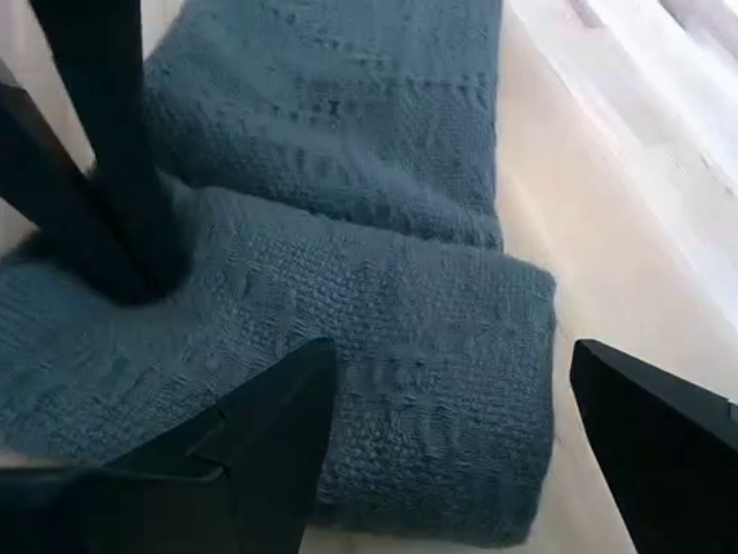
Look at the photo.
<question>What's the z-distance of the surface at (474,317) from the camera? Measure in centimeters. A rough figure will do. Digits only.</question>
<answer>13</answer>
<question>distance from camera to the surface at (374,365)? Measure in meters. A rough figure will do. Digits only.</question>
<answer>0.12</answer>
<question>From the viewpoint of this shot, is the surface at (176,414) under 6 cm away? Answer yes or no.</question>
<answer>no</answer>
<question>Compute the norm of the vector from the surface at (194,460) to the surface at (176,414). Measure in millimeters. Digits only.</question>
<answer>64</answer>
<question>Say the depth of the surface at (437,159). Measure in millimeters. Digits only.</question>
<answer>162</answer>
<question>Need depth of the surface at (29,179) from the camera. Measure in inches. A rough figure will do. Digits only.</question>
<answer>4</answer>
